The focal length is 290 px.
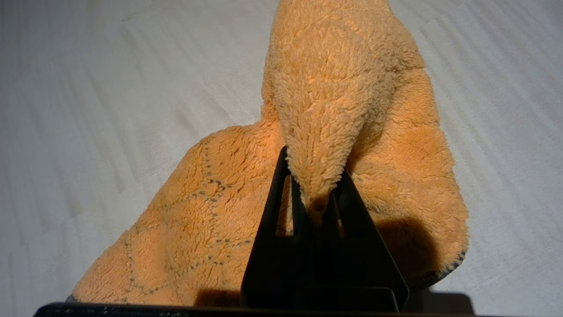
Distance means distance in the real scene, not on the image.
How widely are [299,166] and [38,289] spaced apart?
7.07 inches

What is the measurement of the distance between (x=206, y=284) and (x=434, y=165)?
112 mm

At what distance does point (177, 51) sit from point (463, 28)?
189mm

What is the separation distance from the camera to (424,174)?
12.8 cm

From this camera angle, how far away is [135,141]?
18.5 centimetres

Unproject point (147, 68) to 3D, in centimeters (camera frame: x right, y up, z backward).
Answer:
(-9.6, 6.7, -20.2)

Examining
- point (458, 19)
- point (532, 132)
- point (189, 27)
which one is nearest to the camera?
point (532, 132)

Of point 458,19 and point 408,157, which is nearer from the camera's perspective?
point 408,157

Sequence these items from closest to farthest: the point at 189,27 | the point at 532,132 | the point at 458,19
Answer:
the point at 532,132
the point at 458,19
the point at 189,27

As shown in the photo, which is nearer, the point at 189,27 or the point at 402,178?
the point at 402,178

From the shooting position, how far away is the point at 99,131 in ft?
0.631

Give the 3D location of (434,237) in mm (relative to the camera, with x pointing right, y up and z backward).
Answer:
(62, -31, -116)

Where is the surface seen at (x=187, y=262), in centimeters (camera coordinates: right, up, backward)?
(-4.2, -4.4, -12.5)

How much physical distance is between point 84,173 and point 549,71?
0.938 feet

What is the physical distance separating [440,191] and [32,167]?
0.248 metres

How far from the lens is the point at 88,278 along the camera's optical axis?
0.478 ft

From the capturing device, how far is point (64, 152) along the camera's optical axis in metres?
0.192

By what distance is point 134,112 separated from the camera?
193mm

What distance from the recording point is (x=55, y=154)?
19.2 centimetres

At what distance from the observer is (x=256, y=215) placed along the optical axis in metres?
0.127

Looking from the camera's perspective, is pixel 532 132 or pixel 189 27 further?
pixel 189 27

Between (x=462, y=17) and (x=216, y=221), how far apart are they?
0.191 meters

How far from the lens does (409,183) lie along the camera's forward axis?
0.410ft
